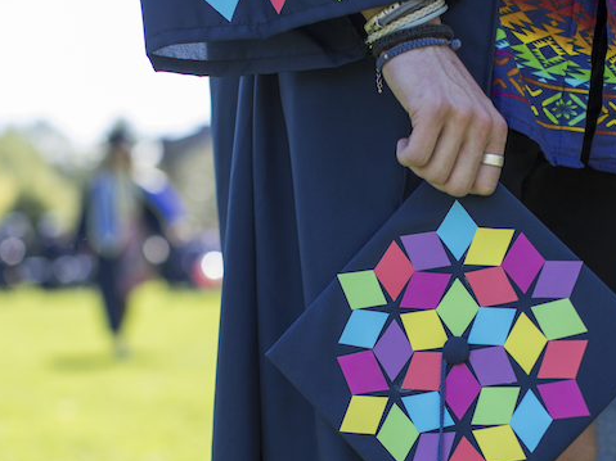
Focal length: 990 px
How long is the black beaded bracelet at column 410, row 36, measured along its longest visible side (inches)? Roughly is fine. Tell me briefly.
3 inches or so.

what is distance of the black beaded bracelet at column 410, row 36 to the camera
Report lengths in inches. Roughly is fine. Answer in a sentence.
The camera is 37 inches from the black beaded bracelet at column 410, row 36.

